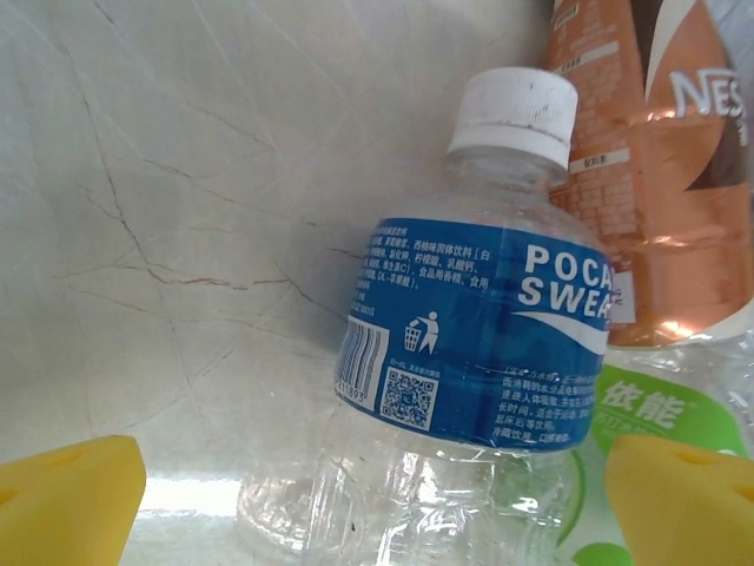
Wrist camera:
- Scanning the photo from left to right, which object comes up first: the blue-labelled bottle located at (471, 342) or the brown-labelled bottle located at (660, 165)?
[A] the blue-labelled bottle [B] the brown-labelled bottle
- [A]
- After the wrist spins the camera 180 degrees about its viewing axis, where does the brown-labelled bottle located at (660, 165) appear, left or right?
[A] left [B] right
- [A]
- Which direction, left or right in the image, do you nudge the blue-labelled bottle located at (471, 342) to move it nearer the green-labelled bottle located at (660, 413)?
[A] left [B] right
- [B]
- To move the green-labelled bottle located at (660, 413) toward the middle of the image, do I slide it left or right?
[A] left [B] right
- [A]
